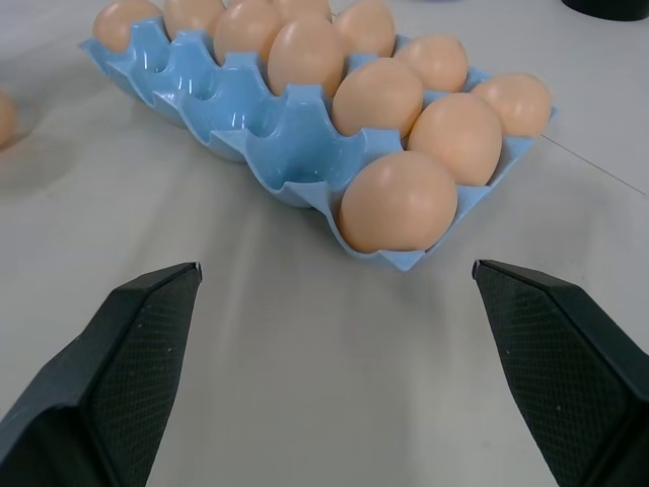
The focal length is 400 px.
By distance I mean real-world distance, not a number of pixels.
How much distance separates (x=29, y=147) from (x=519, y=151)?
0.267 m

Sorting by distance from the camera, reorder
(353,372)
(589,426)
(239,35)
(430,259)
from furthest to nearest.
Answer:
1. (239,35)
2. (430,259)
3. (353,372)
4. (589,426)

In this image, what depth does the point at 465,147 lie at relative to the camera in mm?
173

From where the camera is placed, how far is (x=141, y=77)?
0.218m

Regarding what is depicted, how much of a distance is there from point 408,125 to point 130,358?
6.41 inches

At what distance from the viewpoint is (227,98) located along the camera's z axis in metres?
0.208

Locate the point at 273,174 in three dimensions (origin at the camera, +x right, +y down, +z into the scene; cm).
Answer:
(-2.1, -3.1, 18.0)

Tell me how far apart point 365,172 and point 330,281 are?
4.8cm

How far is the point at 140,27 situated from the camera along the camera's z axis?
0.242 m

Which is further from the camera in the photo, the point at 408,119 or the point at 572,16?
the point at 572,16

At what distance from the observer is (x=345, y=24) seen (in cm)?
23.5

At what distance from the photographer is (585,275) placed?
177mm

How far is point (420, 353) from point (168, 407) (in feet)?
0.329

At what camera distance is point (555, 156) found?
0.232 meters

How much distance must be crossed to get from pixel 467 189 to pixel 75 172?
203 mm

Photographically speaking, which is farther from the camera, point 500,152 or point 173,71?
point 173,71

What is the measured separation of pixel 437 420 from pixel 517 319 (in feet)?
0.227

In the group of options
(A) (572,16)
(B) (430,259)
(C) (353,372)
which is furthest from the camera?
(A) (572,16)

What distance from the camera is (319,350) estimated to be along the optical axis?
0.153 metres

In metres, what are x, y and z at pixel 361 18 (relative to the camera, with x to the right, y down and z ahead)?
(0.024, -0.133, 0.235)

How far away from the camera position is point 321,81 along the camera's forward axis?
0.207m

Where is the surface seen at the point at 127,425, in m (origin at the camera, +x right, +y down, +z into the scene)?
(-0.030, 0.029, 0.063)
